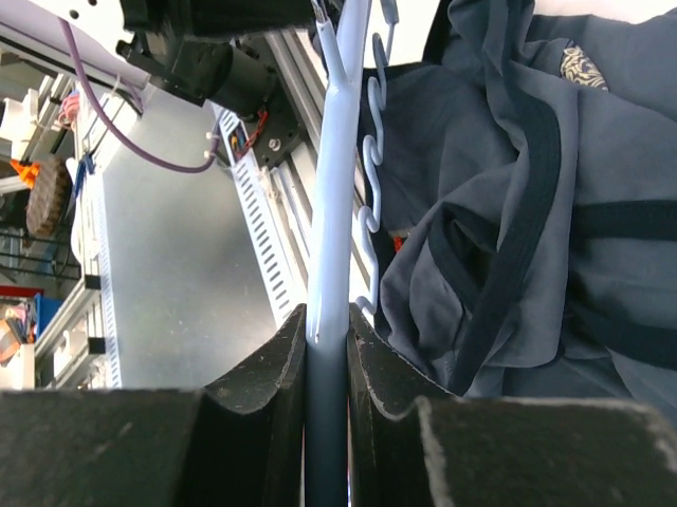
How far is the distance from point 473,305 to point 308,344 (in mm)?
148

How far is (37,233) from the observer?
1.646 metres

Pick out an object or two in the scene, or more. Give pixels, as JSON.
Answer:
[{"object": "hanger", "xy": [336, 158]}]

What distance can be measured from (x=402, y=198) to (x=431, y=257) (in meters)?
0.066

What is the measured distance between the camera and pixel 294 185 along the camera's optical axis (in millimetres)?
428

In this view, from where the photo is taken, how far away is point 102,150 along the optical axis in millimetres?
843

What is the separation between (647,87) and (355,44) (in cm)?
13.9

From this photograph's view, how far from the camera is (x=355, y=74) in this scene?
0.446 feet

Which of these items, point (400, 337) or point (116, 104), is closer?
point (400, 337)

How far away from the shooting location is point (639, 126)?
0.583 feet

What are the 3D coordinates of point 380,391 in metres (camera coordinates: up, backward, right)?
(-0.025, -0.076, 0.008)

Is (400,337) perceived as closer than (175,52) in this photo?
Yes

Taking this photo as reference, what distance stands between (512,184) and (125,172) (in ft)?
2.348

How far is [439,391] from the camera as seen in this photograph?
3.05 inches

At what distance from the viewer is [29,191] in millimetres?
2951

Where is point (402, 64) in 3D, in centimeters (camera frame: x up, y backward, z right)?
(15.1, -32.4, 5.0)

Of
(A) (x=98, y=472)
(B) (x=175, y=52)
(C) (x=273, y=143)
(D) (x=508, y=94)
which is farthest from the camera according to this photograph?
(C) (x=273, y=143)

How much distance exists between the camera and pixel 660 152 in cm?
17.1
